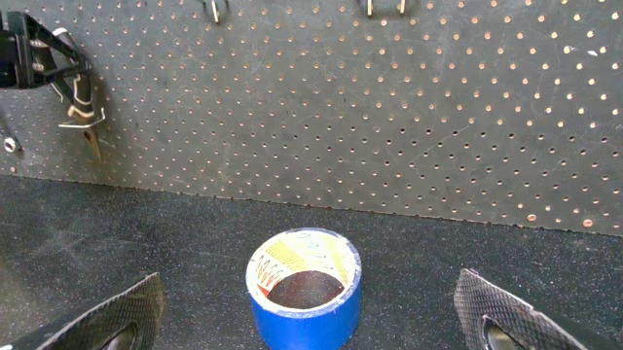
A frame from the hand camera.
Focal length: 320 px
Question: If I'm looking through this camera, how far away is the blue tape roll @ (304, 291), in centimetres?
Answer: 28.7 centimetres

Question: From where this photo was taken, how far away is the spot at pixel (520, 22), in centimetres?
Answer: 26.7 centimetres

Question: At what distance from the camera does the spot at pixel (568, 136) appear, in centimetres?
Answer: 29.5 centimetres

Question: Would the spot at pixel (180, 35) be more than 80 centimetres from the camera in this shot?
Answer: Nope

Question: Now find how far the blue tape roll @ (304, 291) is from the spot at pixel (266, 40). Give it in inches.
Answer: 9.8 inches

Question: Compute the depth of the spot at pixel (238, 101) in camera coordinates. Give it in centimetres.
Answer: 36.0 centimetres

